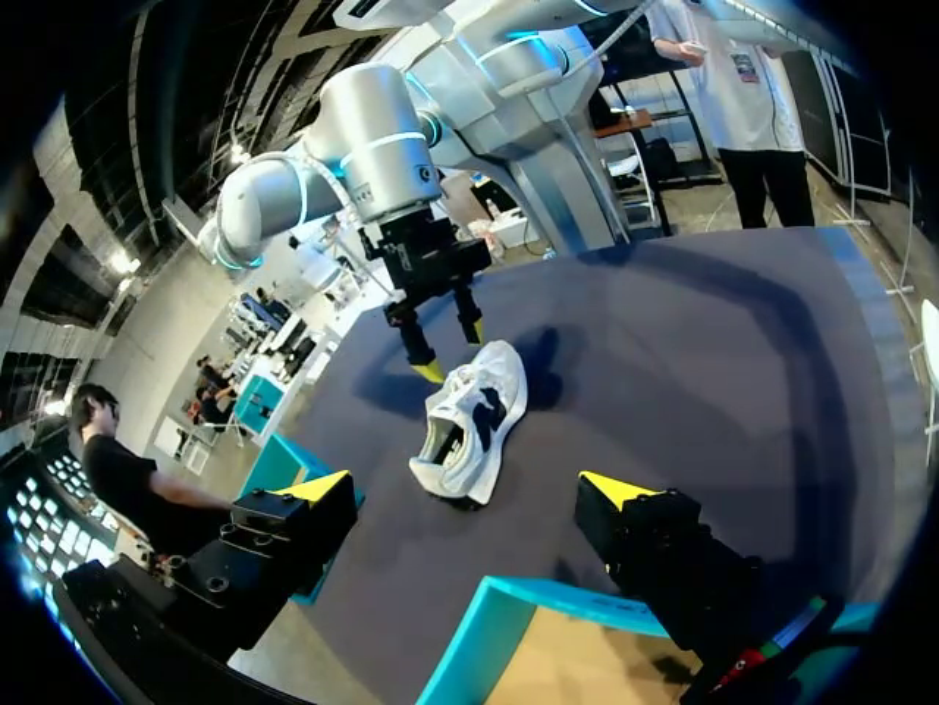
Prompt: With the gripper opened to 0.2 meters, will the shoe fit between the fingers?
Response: yes

